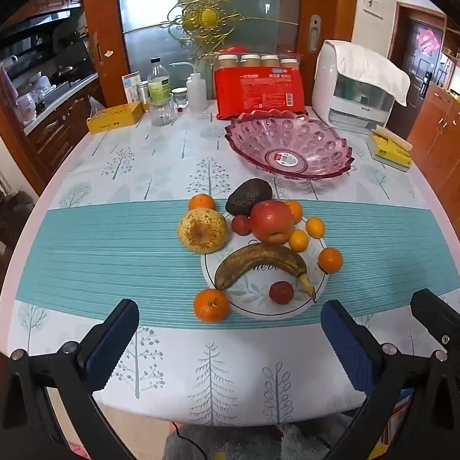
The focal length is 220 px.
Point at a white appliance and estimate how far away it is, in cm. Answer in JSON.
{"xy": [349, 104], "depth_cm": 47.2}
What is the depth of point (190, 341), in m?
0.26
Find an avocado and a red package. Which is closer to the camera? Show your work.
Avocado: at (255, 190), depth ≈ 33.6 cm
Red package: at (243, 88), depth ≈ 49.4 cm
Comparison: 33.6 < 49.4
Answer: avocado
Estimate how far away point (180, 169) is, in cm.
44.1
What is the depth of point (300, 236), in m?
0.32
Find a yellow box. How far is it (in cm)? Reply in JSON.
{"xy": [121, 115], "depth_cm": 54.7}
